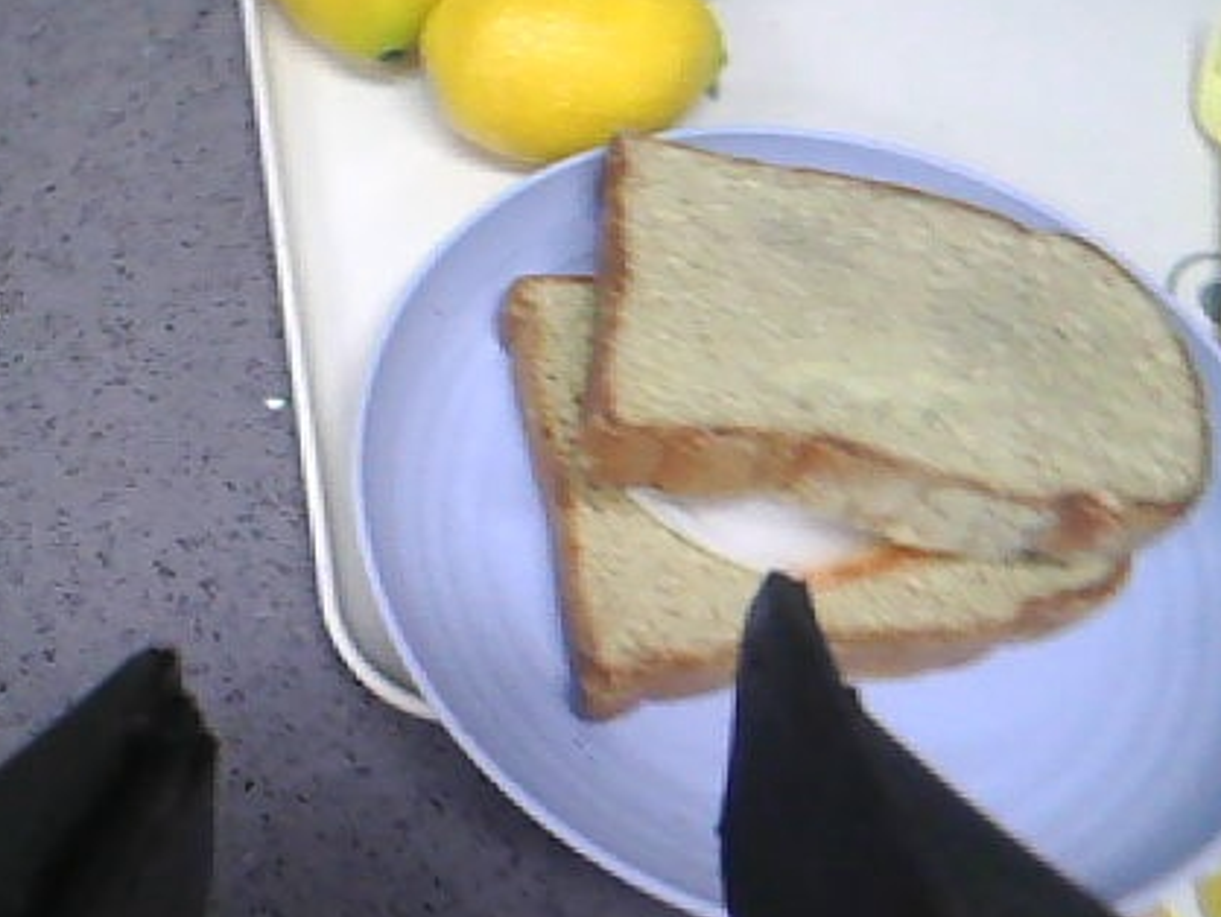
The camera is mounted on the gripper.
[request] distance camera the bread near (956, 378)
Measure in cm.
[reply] 31.2 centimetres.
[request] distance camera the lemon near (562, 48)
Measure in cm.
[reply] 36.5 centimetres.
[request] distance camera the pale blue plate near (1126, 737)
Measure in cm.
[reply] 32.6 centimetres.
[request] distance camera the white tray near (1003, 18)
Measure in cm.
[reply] 46.5 centimetres.
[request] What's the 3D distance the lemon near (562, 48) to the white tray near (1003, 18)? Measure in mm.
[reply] 181 millimetres.
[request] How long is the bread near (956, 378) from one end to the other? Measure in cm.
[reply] 14.1 centimetres.
